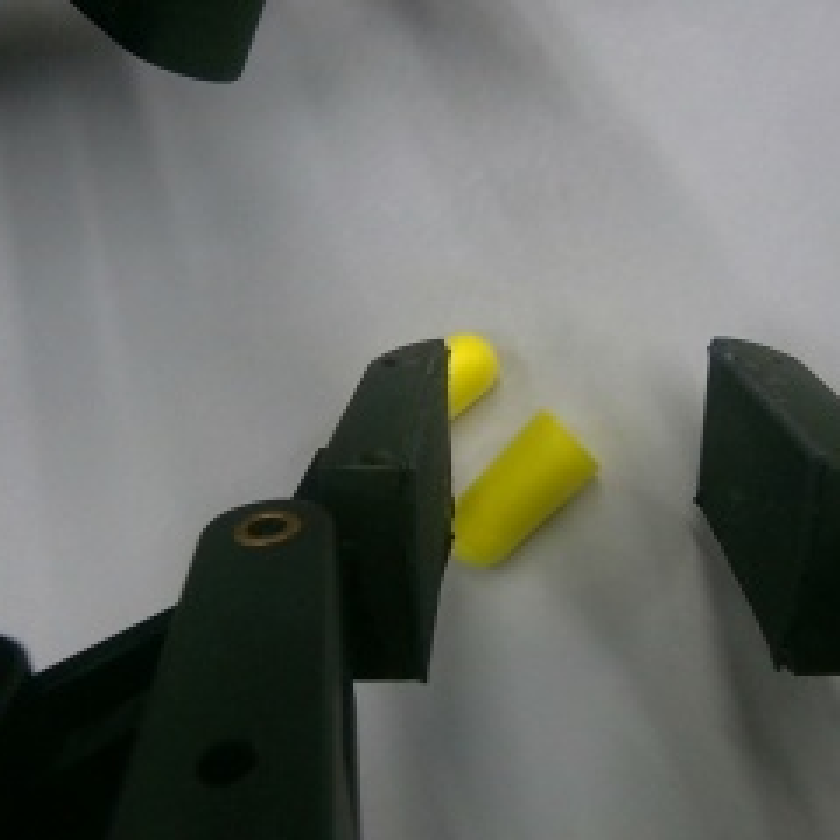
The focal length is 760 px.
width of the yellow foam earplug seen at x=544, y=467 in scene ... 1cm
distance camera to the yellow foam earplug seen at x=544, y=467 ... 11cm
